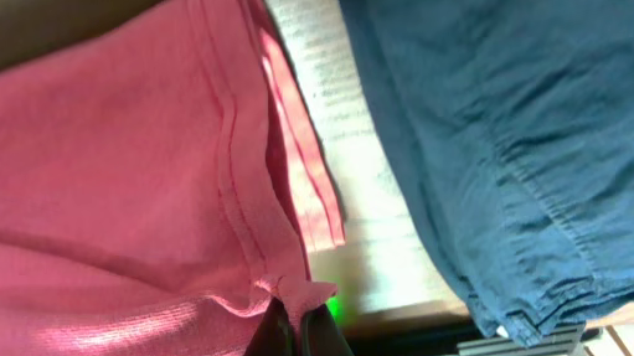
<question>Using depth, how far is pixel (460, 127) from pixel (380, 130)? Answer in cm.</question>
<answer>3.3 cm.</answer>
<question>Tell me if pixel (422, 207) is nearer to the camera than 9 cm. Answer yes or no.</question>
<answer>No.</answer>
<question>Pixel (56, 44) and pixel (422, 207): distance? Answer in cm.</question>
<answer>18.4 cm.</answer>
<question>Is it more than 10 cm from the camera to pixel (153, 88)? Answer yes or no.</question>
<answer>Yes.</answer>
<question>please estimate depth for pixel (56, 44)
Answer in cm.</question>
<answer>16.3 cm.</answer>
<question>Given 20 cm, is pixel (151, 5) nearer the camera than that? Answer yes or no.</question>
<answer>Yes.</answer>
